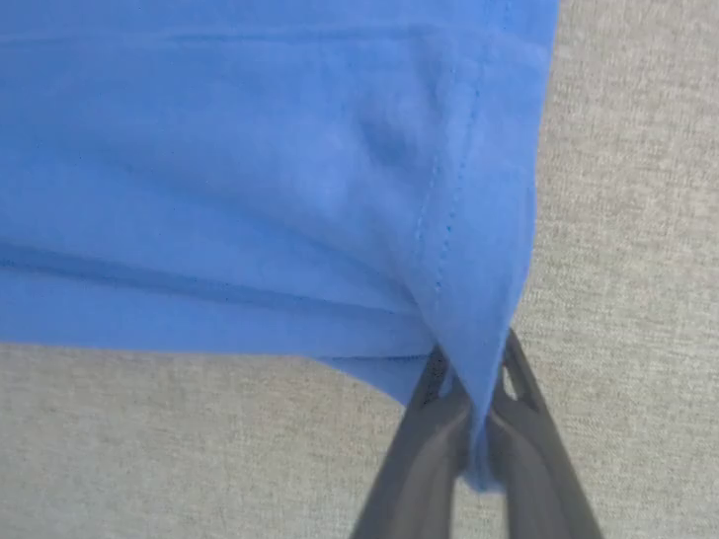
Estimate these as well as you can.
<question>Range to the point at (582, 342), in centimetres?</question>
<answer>It's about 13.0 centimetres away.</answer>
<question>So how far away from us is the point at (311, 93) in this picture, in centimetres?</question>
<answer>It's 14.3 centimetres away.</answer>
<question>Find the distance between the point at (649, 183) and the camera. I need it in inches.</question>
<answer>Roughly 4.8 inches.</answer>
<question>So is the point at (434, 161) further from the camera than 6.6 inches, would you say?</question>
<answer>No.</answer>
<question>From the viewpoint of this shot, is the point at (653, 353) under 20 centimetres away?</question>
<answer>Yes.</answer>
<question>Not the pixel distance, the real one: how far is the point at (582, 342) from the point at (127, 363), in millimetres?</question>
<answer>The distance is about 136 millimetres.</answer>
